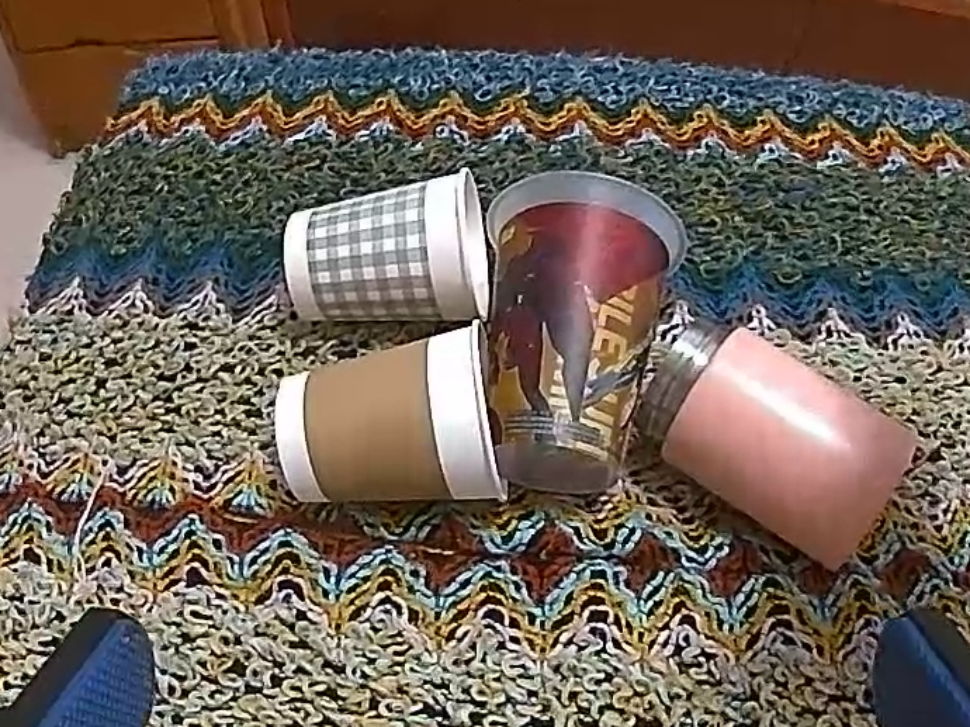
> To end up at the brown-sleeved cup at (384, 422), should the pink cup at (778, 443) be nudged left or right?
left
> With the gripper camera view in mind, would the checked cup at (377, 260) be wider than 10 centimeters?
no
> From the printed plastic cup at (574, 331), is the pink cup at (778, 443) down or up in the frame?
down
